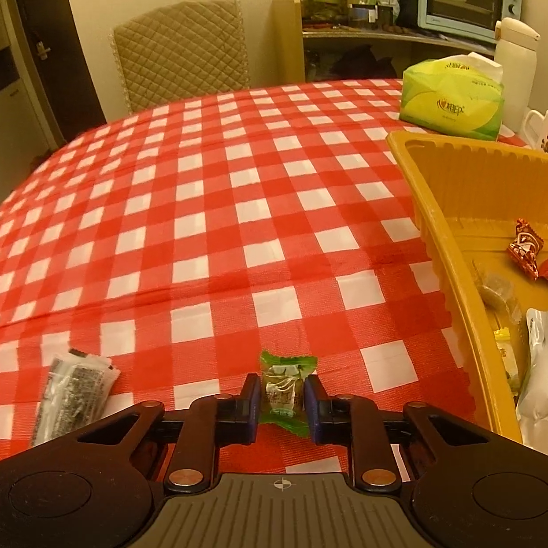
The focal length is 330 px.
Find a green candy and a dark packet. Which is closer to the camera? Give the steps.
Green candy: at (284, 386), depth ~ 12.8 cm
Dark packet: at (71, 390), depth ~ 16.2 cm
Compare the depths: 12.8 < 16.2
Closer to the camera: green candy
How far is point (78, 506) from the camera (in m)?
0.042
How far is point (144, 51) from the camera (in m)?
0.754
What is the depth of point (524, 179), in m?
0.214
